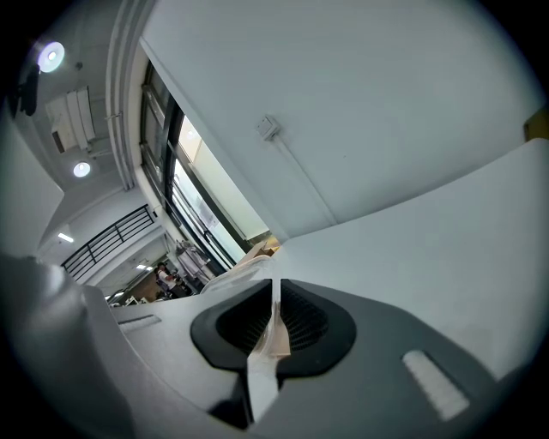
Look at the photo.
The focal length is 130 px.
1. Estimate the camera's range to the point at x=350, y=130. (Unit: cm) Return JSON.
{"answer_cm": 36.0}
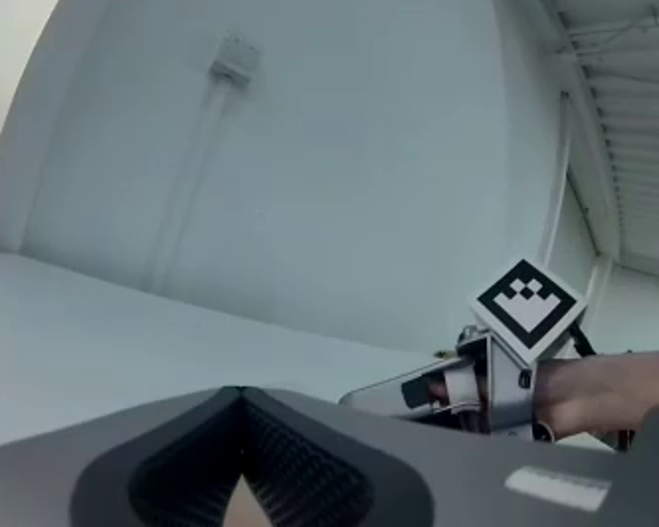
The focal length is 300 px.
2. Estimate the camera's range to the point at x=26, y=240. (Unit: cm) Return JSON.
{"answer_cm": 35.9}
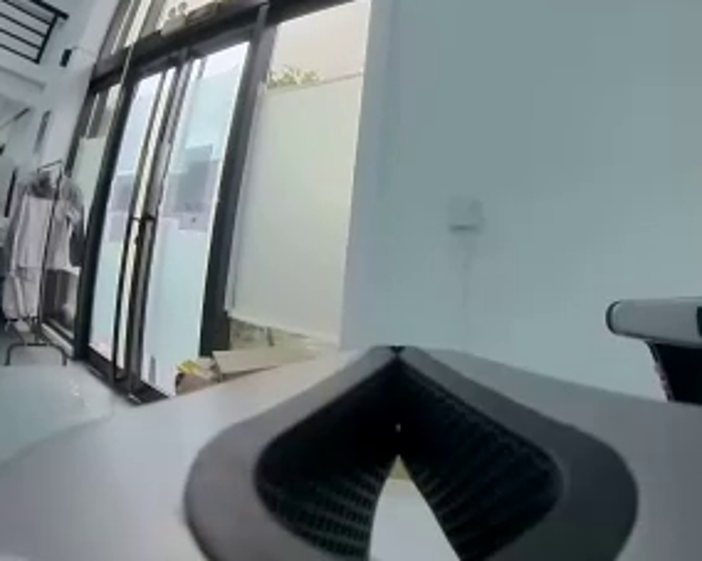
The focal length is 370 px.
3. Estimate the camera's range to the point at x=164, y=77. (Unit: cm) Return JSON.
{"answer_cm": 266.9}
